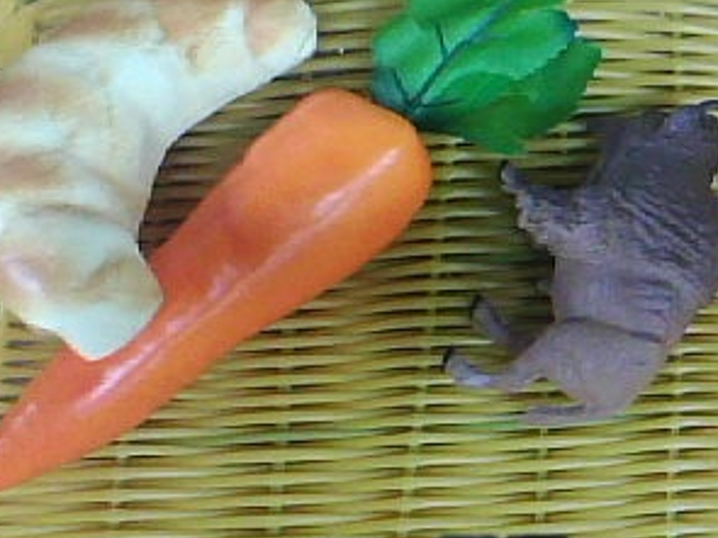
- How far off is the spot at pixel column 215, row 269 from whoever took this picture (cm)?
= 30.2
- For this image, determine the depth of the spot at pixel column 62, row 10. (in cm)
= 34.8
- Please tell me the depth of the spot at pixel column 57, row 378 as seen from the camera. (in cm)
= 30.8
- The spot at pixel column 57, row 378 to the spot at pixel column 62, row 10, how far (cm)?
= 10.6
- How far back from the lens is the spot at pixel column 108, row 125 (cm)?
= 30.4
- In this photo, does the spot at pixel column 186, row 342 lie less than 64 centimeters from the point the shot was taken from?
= yes
